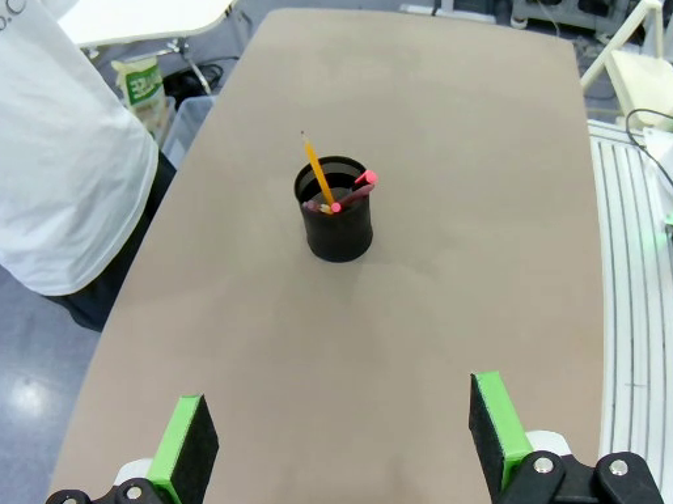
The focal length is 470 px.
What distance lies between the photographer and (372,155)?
0.658 meters

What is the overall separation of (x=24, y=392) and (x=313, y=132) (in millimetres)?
1592

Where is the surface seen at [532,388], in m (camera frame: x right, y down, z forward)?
(0.214, 0.147, 0.473)

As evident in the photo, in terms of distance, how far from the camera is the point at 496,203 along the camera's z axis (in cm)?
59.8

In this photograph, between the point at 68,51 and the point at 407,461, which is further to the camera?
the point at 68,51

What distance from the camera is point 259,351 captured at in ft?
1.724

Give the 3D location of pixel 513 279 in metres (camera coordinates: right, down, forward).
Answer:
(0.212, 0.032, 0.542)

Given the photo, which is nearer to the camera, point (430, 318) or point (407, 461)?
point (407, 461)

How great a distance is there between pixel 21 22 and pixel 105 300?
528mm

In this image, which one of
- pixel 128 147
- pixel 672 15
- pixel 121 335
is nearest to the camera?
pixel 121 335

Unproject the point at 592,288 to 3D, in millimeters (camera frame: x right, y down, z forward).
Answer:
(314, 44, 525)

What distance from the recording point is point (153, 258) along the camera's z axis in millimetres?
603

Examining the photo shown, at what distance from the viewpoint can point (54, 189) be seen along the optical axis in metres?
0.608

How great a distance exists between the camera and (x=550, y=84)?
712 mm

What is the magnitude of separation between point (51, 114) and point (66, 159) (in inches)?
2.82

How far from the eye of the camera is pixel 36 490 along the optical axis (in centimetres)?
130.8

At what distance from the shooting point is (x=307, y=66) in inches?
30.56

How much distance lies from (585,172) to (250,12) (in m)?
2.567

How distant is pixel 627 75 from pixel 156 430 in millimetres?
1280

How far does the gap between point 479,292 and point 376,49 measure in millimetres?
484

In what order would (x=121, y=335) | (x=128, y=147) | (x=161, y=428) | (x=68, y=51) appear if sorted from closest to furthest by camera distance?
(x=161, y=428), (x=121, y=335), (x=68, y=51), (x=128, y=147)

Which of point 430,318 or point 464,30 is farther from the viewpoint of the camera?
point 464,30

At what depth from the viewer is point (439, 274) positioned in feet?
1.820
